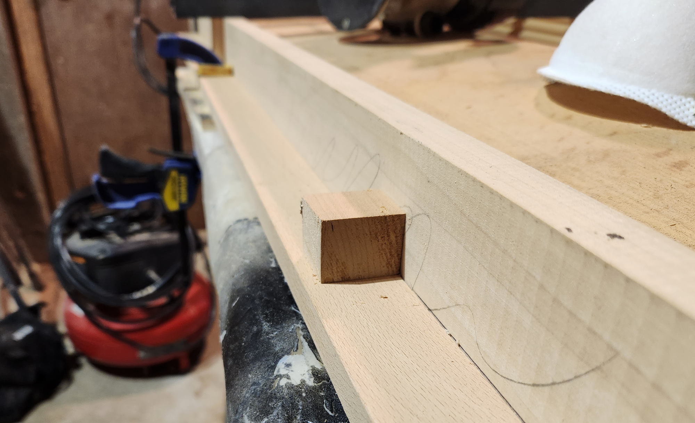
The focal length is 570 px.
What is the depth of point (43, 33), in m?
0.955
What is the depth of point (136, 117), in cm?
107.0
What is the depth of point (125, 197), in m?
0.801
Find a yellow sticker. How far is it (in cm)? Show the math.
Location: (171, 191)
Edges: (170, 211), (173, 170)
Size in pixels = sqrt((173 - 170)^2 + (211 - 170)^2) = 41 px
Real size: about 5.3 cm
Depth = focal length * real size / size in pixels = 570 * 5.3 / 41 = 73.7 cm
